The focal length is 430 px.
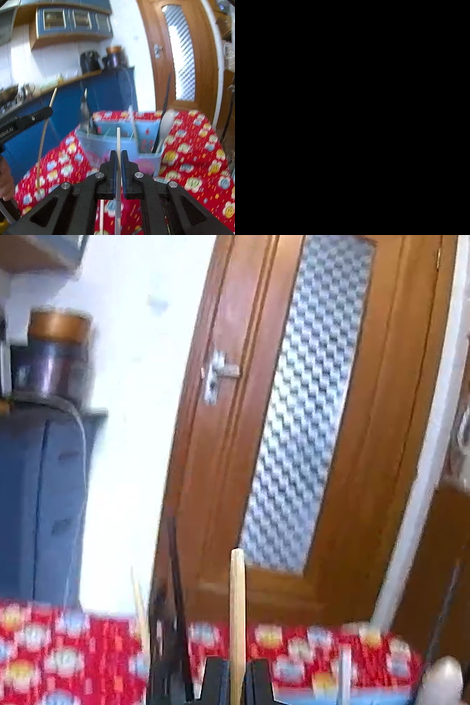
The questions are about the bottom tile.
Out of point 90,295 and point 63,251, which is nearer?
point 63,251

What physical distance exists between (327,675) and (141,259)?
4.938 ft

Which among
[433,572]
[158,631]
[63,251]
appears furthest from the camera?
[63,251]

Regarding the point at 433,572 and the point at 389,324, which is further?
the point at 389,324

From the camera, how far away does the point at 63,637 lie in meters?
0.417

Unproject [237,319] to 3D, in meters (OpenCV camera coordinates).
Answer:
(0.007, -0.526, 1.431)

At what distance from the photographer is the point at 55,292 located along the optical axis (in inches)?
57.61

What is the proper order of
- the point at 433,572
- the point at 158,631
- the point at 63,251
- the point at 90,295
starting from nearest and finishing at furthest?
the point at 158,631
the point at 433,572
the point at 63,251
the point at 90,295

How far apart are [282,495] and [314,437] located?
0.232 metres

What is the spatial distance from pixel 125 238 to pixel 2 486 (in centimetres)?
105.8

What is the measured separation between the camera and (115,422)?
59.73 inches

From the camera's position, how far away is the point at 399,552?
4.915ft

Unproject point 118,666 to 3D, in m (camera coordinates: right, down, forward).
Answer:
(-0.120, 0.194, 0.388)

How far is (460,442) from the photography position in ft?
4.052

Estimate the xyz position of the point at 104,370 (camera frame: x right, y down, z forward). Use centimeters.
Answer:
(-46.7, -37.7, 149.5)

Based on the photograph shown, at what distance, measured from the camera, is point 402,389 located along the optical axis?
1441 mm

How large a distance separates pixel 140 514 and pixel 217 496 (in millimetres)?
301

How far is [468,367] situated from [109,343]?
1.250 m

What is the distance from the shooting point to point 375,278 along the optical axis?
1396mm

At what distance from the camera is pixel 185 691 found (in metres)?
0.213

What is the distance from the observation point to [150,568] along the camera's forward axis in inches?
62.06

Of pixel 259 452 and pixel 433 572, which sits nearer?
pixel 433 572

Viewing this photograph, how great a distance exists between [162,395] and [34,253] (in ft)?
2.318
